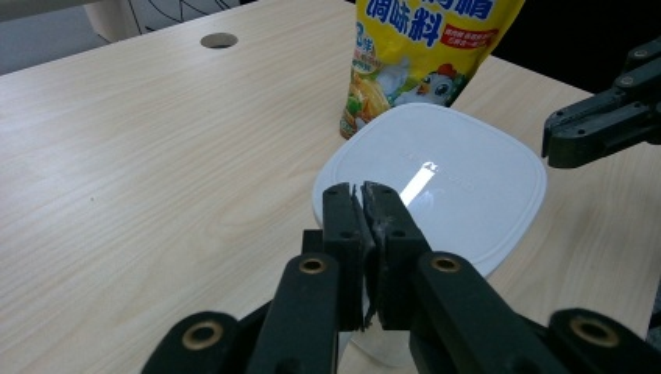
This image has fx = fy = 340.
How far into the scene is point <454, 195>, counting from the camera? Report lengths in cm. Round it. Just the number.
13
Estimate, in the real 3D scene, the distance from point <45, 103> to point <258, 321>. Report lengths in cm. Round it. Just the number.
41
At what distance from the camera does point <624, 91> appear? Report lengths in cm. Round it. Just the number.
18
Is the distance from the camera to point <258, 321> greater than the distance to point <543, 234>?
no
